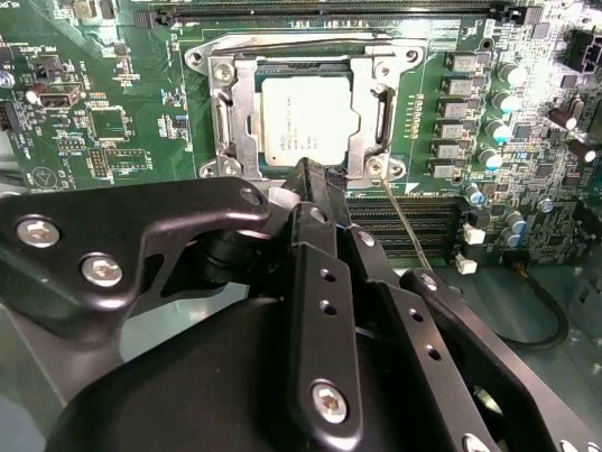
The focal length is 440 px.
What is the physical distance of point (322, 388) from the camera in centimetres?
6.6

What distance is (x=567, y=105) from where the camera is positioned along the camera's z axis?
0.208m

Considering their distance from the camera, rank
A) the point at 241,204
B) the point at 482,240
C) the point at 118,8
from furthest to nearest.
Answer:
the point at 482,240, the point at 118,8, the point at 241,204

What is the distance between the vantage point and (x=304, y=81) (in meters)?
0.189

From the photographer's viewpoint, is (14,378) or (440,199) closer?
(14,378)

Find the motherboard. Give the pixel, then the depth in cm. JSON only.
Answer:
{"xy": [94, 111], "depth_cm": 20.1}

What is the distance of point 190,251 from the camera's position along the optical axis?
107 mm

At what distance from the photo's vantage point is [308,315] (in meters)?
0.079

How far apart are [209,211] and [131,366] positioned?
0.043m

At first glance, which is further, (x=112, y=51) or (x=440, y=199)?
(x=440, y=199)

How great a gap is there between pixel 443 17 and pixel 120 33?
136 millimetres

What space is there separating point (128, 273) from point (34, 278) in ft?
0.045

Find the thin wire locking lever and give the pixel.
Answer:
(408, 228)

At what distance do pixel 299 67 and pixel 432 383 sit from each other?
0.150 meters

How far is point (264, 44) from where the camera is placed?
18.5 cm

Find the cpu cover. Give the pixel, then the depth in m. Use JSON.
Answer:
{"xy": [233, 122], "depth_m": 0.200}

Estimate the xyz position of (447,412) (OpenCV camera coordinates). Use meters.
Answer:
(0.024, 0.030, 0.073)

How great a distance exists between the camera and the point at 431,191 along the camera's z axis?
23.1 cm

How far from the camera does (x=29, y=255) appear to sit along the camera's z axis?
0.065 m

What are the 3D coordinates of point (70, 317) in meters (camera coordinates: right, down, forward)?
(-0.034, 0.014, 0.064)
